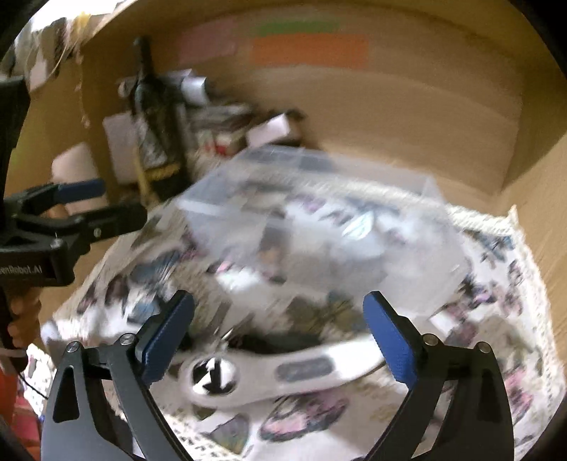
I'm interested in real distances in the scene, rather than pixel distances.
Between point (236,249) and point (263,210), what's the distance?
The distance is about 10.9cm.
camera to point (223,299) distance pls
19.5cm, roughly.
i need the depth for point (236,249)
Looks like 20.4cm.
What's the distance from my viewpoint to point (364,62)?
Approximately 25.0cm.
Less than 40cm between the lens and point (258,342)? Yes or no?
Yes
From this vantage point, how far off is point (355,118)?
Approximately 32.2cm.
